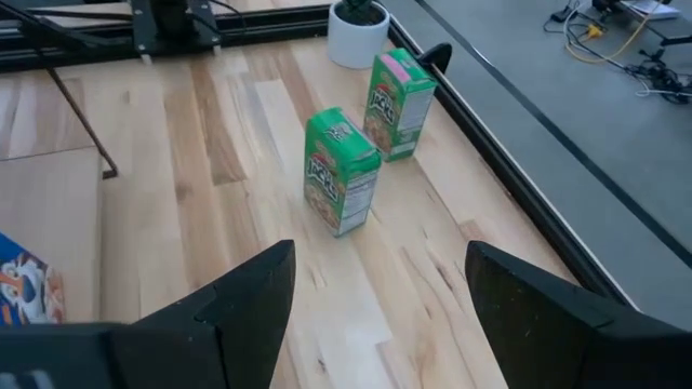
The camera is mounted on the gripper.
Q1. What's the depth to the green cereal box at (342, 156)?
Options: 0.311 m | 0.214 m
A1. 0.311 m

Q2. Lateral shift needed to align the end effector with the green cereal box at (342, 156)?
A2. Left 0.018 m

